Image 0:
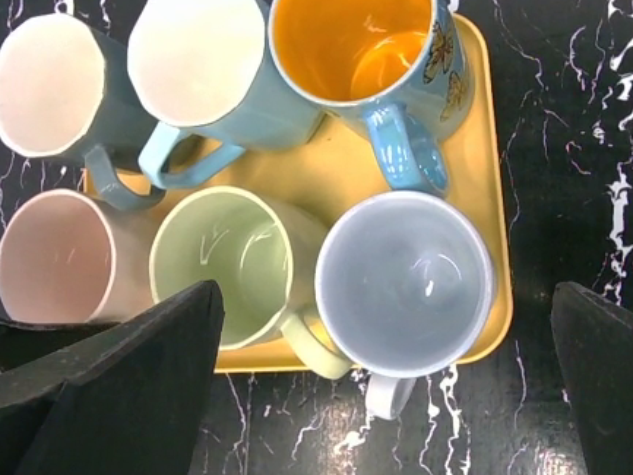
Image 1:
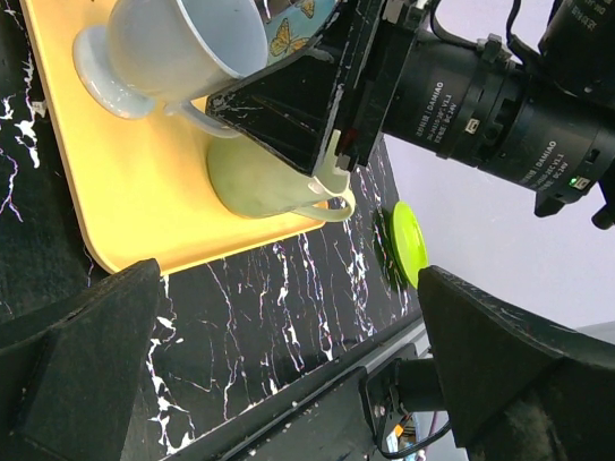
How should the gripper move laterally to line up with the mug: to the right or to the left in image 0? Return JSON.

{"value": "left"}

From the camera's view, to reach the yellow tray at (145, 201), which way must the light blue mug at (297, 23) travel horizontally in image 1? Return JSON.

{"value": "left"}

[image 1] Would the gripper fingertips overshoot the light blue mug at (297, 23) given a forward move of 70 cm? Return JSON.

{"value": true}

